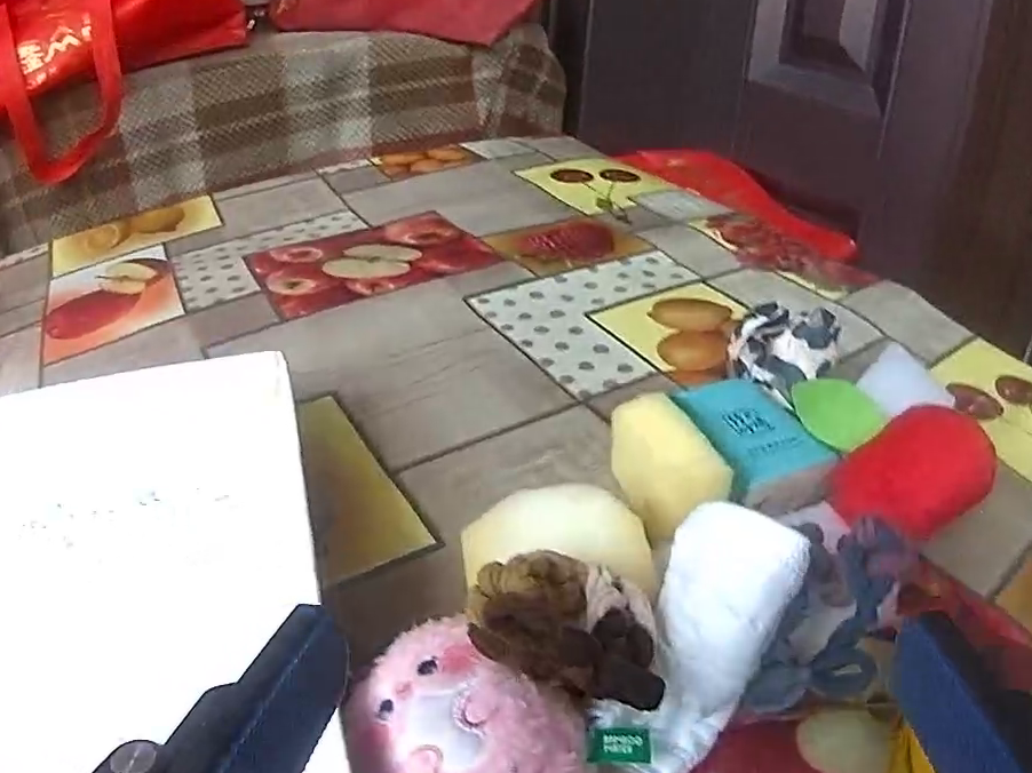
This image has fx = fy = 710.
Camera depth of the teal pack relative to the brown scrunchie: farther.
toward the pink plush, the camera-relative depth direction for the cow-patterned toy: closer
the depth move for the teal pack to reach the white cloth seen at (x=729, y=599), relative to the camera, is closer
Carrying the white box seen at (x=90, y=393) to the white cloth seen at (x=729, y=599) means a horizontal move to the right in the frame.
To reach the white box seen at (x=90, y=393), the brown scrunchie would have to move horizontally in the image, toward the left.
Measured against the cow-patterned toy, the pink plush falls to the left in the image.
